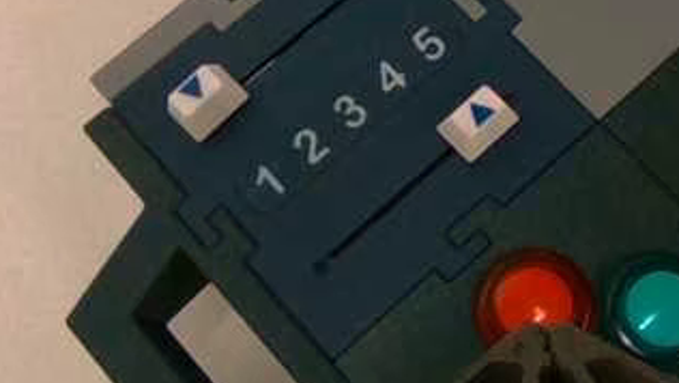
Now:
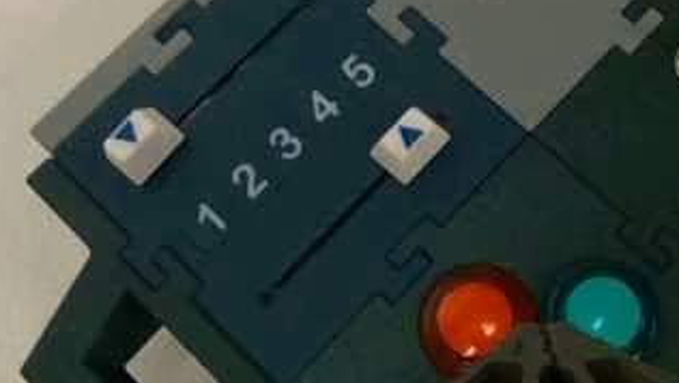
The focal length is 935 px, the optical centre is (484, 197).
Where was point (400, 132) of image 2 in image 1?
[471, 109]
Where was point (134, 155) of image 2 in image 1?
[196, 111]
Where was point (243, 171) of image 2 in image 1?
[305, 136]
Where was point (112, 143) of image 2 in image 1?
[176, 96]
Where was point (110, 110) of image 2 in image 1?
[175, 63]
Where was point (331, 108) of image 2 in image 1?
[399, 80]
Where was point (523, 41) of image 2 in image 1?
[597, 28]
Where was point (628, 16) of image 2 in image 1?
out of view
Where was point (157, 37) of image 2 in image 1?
out of view
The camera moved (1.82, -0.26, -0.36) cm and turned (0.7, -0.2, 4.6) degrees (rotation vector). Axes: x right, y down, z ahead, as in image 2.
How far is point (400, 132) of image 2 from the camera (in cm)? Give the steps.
Same point in image 1: (471, 109)
Lens distortion: small
Corrected for the turn = (471, 109) rotated by (-0.7, 0.2, -4.6) degrees = (468, 122)
Parallax in x = 468 - 400 = 68 px
Pixels from centre = 468 - 484 = -16 px
Depth = (focal length × move right - pixels from centre × move ahead) / parallax = (935 × 1.82 - (-16) × (-0.36)) / 68 = (1701.7 - 5.76) / 68 = 1695.94 / 68 = 24.9 cm
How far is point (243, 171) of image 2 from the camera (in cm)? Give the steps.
Same point in image 1: (305, 136)
Lens distortion: small
Corrected for the turn = (305, 136) rotated by (-0.7, 0.2, -4.6) degrees = (305, 162)
Parallax in x = 305 - 243 = 62 px
Pixels from centre = 305 - 484 = -179 px
Depth = (focal length × move right - pixels from centre × move ahead) / parallax = (935 × 1.82 - (-179) × (-0.36)) / 62 = (1701.7 - 64.44) / 62 = 1637.26 / 62 = 26.4 cm
